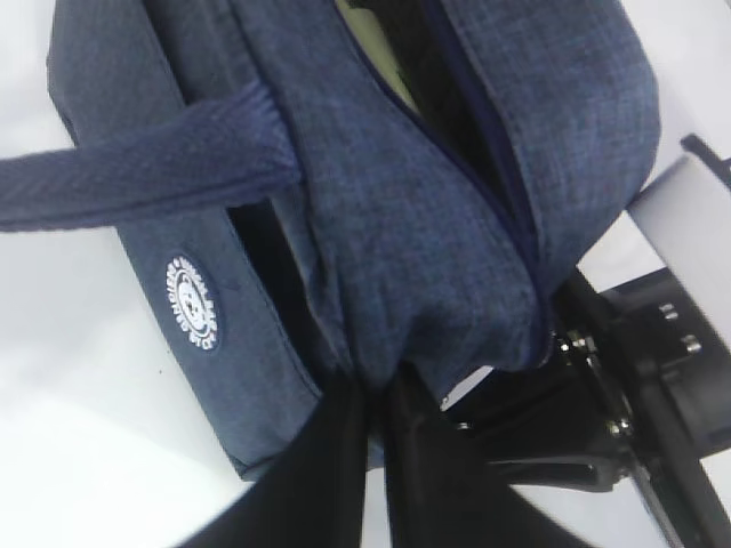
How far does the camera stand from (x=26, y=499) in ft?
0.613

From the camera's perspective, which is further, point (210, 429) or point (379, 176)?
point (210, 429)

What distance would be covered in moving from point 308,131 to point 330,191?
1.0cm

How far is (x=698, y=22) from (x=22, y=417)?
630mm

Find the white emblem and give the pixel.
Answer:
(195, 301)

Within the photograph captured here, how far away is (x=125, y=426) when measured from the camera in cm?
20.7

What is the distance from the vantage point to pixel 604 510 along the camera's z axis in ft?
0.852

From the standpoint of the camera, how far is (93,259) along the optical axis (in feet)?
0.760

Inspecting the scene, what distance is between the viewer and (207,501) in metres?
0.205

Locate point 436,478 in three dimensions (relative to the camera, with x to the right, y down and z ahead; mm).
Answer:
(10, 30, 76)

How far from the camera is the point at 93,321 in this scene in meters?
0.220

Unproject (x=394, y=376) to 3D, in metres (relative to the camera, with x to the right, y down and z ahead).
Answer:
(0.005, 0.022, 0.105)

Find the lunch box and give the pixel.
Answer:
(368, 43)

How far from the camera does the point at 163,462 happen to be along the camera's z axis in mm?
206

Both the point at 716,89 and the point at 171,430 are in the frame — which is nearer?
the point at 171,430

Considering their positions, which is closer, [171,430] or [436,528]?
[436,528]

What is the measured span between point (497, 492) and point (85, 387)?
182mm

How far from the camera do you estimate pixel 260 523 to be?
6.6 centimetres

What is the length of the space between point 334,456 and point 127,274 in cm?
18.0
